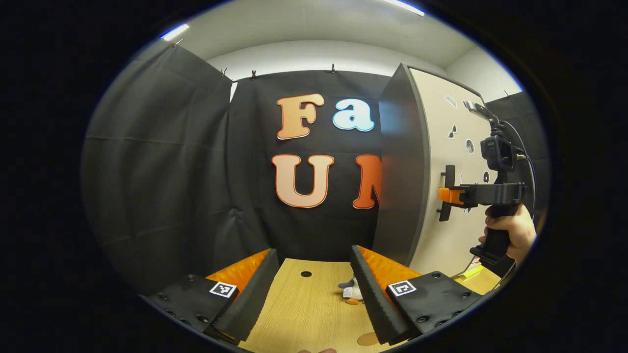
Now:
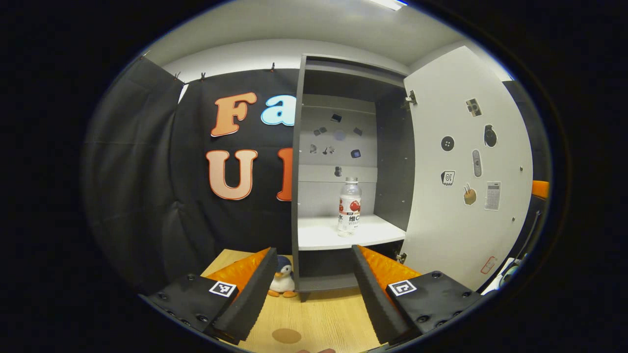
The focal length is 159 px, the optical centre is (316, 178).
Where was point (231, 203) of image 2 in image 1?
[301, 211]
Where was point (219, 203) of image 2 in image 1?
[286, 211]
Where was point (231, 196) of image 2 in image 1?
[302, 204]
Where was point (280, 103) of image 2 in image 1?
[351, 107]
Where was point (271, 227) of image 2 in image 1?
[343, 236]
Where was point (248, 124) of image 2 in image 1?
[320, 128]
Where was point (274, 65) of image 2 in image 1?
[333, 67]
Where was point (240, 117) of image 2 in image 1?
[310, 120]
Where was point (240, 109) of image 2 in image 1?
[308, 111]
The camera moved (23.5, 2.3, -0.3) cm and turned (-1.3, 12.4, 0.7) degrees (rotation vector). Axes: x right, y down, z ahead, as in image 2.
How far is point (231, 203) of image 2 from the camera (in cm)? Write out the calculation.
Match in image 1: (301, 211)
Lens distortion: too large to triangulate
Estimated depth ~ 80.9 cm
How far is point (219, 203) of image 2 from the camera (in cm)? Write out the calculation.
Match in image 1: (286, 211)
Lens distortion: too large to triangulate
Estimated depth ~ 80.2 cm
